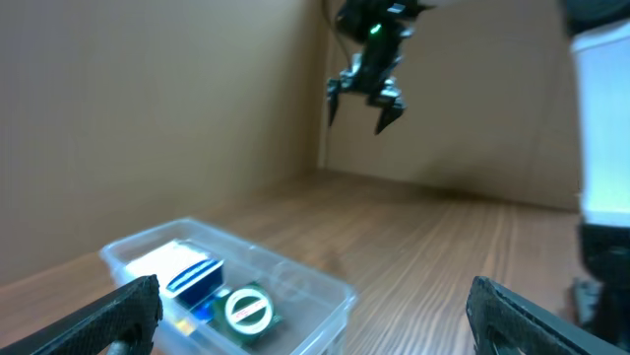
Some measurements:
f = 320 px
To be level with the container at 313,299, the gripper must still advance 194 millimetres.
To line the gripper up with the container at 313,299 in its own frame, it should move 2 millimetres to the left and 210 millimetres down.
